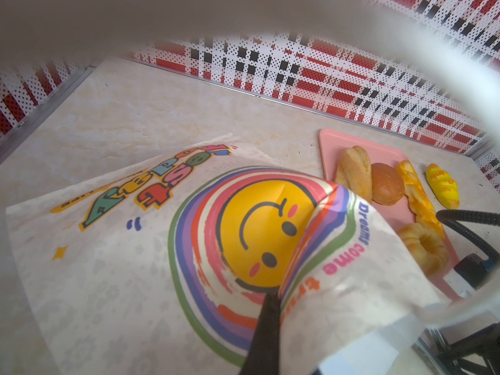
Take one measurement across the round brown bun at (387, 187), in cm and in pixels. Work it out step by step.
Physical size ≈ 8.5 cm
Opposite edges: (387, 164), (388, 205)
Size in pixels = √((388 - 387)² + (205 - 164)²) = 41 px
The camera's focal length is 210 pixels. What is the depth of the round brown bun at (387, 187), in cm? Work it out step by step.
Depth = focal length × physical size / size in pixels = 210 × 8.5 / 41 = 43.5 cm
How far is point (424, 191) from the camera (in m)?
0.50
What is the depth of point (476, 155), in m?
0.77
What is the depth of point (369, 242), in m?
0.11
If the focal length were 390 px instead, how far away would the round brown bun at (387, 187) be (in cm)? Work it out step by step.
Depth = focal length × physical size / size in pixels = 390 × 8.5 / 41 = 80.9 cm
